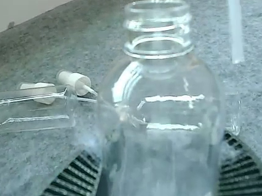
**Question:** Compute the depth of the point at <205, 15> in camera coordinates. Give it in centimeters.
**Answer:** 41.6

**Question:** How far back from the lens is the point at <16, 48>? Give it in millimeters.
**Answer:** 401

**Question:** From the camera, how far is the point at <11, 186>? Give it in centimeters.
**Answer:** 23.4

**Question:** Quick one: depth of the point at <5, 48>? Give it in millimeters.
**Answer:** 404

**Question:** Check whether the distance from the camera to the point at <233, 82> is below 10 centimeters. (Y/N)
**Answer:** N

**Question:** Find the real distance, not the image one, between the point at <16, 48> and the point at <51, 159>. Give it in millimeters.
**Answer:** 218

